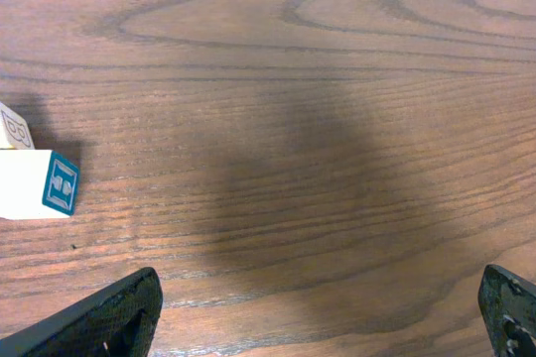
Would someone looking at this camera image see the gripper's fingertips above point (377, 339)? Yes.
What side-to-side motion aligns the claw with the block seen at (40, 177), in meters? It comes to 0.14 meters left.
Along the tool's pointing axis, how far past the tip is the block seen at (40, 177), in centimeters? Roughly 7 centimeters ahead of the tips.
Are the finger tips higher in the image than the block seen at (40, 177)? No.
